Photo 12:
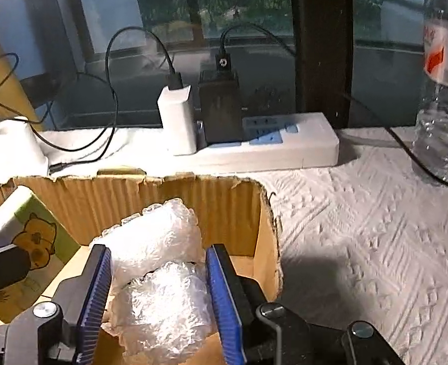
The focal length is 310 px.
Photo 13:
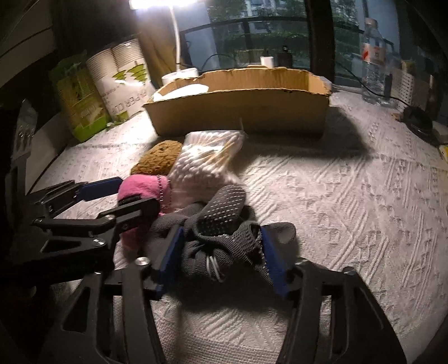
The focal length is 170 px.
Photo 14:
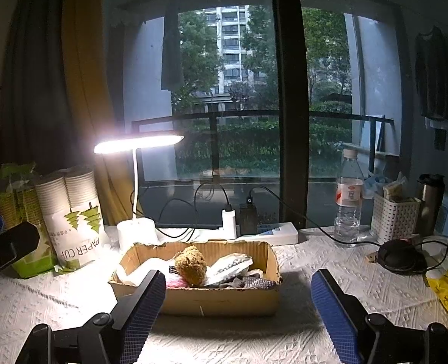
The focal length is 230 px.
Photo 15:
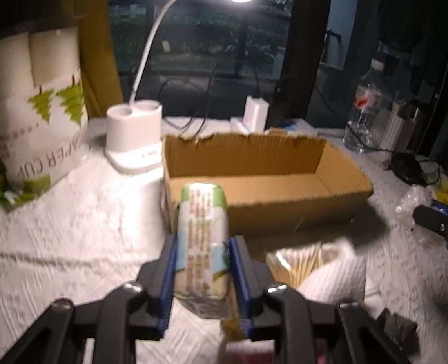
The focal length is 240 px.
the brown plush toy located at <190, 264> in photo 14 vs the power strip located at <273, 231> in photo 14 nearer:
The brown plush toy
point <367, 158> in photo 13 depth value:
0.16 m
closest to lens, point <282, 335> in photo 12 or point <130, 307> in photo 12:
Point <282, 335> in photo 12
